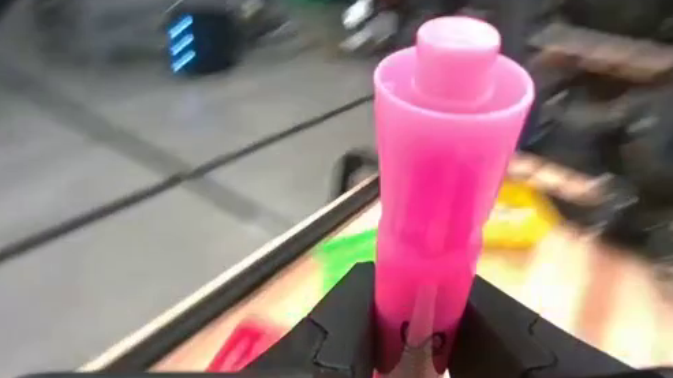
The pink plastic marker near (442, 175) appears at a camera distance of 0.060 m.
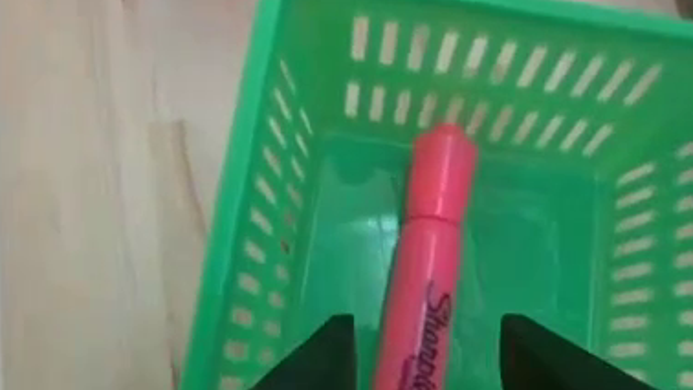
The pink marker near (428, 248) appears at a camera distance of 0.151 m.
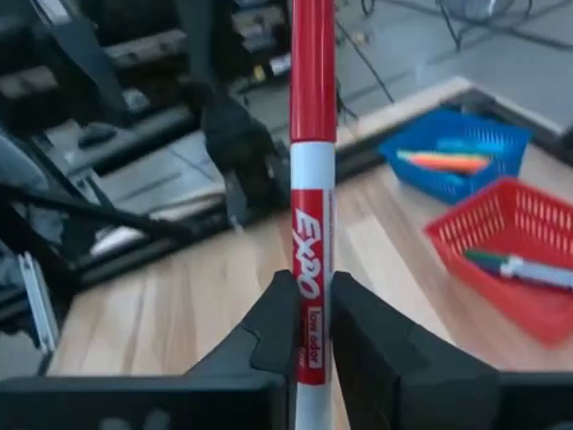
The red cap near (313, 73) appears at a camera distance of 0.098 m.
